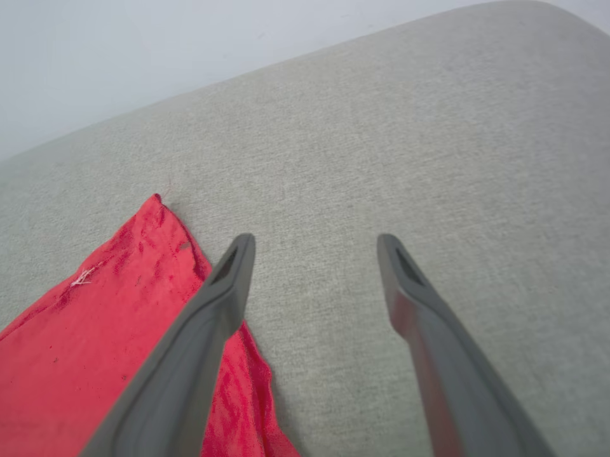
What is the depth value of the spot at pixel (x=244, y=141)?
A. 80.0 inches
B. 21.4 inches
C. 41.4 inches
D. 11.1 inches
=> D. 11.1 inches
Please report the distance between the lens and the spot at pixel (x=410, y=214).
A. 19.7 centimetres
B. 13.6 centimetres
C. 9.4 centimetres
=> A. 19.7 centimetres
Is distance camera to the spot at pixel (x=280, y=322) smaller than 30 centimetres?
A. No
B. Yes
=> B. Yes
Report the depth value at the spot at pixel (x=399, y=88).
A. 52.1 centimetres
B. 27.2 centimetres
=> B. 27.2 centimetres
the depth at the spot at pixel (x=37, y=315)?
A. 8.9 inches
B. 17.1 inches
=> A. 8.9 inches
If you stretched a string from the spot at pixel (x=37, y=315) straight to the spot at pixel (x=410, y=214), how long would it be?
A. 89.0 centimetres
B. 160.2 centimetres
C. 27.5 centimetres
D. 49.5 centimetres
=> C. 27.5 centimetres
